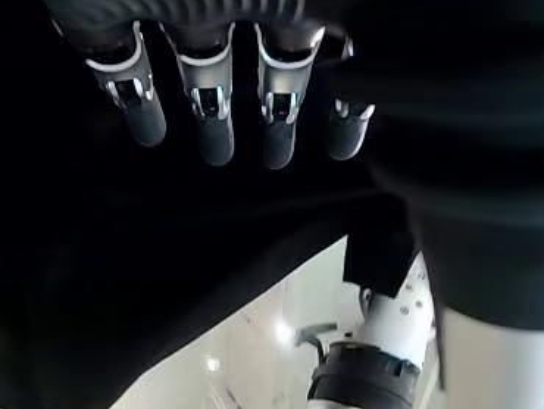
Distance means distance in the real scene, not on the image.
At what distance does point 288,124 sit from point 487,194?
0.418 feet

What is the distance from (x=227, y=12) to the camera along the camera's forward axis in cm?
9.4

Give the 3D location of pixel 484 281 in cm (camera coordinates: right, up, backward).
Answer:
(3.7, -1.4, -8.1)

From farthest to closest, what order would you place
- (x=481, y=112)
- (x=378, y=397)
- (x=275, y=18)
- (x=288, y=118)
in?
(x=378, y=397) → (x=288, y=118) → (x=275, y=18) → (x=481, y=112)

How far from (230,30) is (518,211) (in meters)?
0.105

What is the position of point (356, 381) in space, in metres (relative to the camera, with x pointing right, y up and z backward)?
(0.058, -0.122, -0.306)

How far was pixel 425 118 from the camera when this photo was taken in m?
0.070

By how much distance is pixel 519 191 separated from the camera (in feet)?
0.218

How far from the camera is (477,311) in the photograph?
0.285 feet

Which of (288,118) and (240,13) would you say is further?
(288,118)

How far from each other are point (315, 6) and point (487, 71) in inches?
1.14

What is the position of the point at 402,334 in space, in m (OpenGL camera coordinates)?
(0.091, -0.091, -0.316)

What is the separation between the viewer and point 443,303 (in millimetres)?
95

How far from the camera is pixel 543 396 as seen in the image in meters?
0.086

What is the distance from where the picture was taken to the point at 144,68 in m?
0.151

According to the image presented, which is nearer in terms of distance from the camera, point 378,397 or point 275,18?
point 275,18

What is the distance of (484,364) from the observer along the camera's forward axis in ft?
0.299

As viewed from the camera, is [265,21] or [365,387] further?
[365,387]

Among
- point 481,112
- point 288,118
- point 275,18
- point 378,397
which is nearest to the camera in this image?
point 481,112

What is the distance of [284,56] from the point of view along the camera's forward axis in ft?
0.501

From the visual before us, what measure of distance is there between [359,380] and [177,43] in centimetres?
25.2

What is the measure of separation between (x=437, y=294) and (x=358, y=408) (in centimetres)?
23.6

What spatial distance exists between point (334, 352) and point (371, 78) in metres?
0.286
